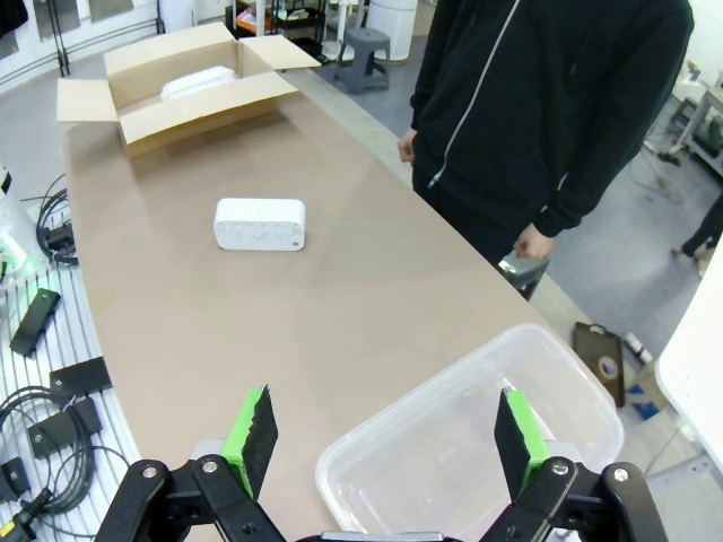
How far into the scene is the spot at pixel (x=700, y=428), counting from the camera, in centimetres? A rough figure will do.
~52cm

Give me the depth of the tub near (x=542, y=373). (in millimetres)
~487mm

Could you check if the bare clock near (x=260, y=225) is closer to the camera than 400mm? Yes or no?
No

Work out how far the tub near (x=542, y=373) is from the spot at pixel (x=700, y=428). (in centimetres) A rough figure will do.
~41cm

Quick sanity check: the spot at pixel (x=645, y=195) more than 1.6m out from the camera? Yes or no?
Yes

